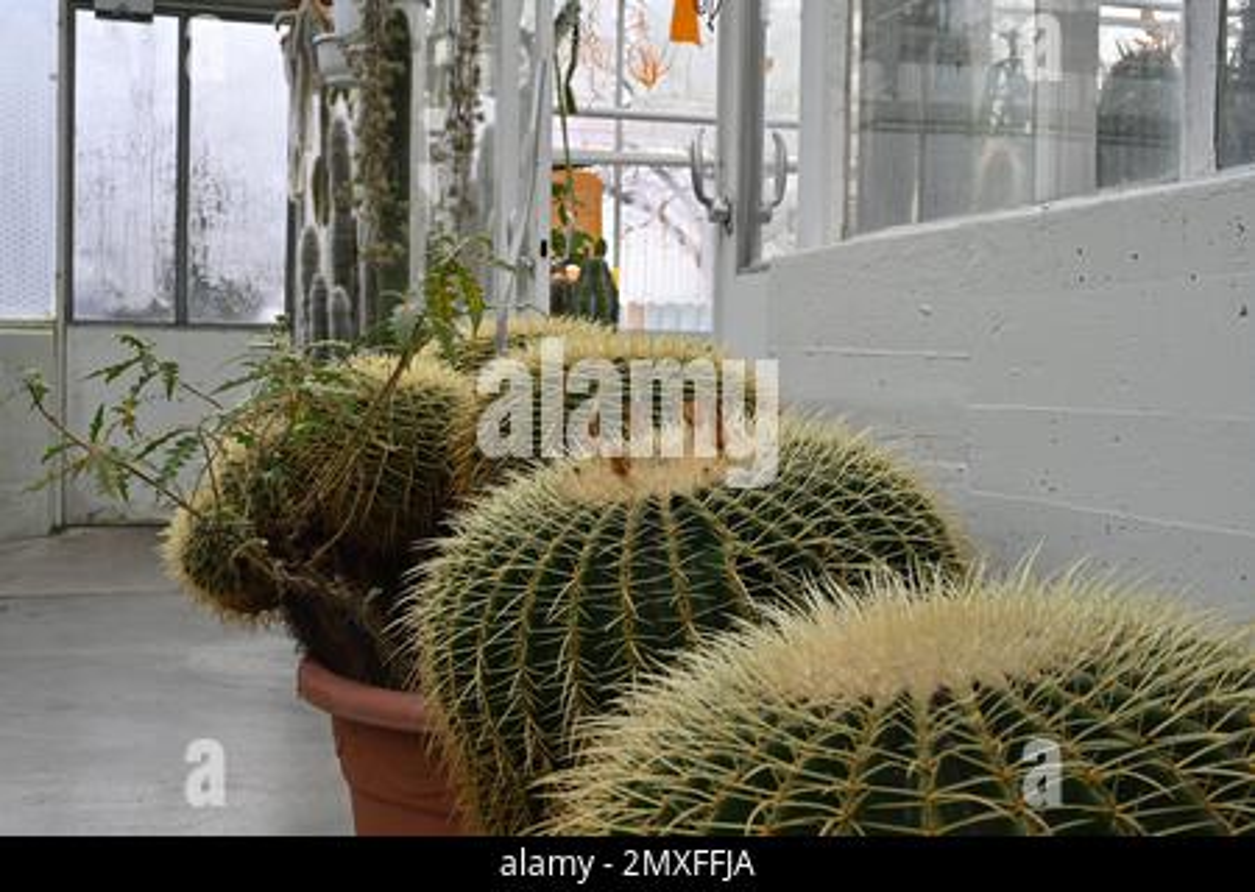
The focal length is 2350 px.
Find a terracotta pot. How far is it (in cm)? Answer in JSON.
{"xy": [383, 756], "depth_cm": 329.0}
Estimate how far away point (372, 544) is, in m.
3.398
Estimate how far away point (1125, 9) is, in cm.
315.7
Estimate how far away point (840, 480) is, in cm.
294.2
